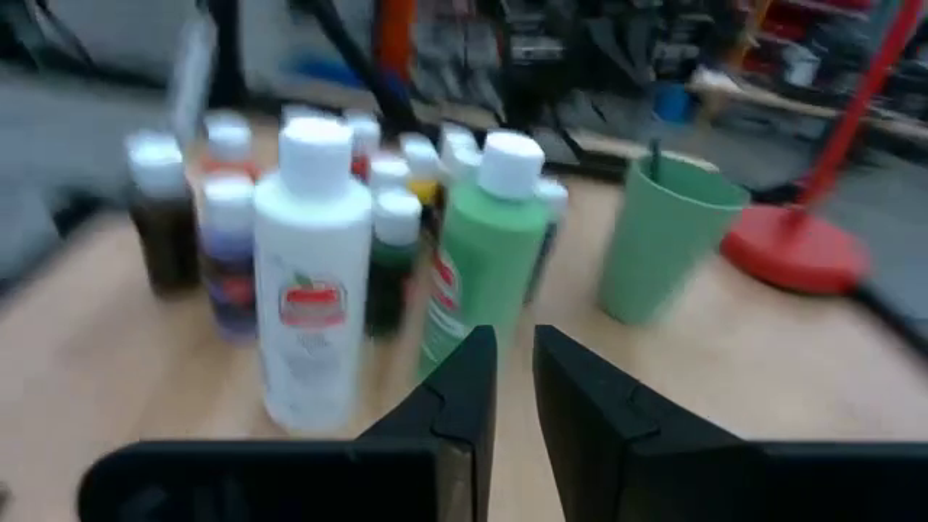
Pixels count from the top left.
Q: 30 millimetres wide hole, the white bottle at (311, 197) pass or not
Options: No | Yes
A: No
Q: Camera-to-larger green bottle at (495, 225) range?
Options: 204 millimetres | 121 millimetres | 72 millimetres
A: 204 millimetres
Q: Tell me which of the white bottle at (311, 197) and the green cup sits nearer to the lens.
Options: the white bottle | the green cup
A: the white bottle
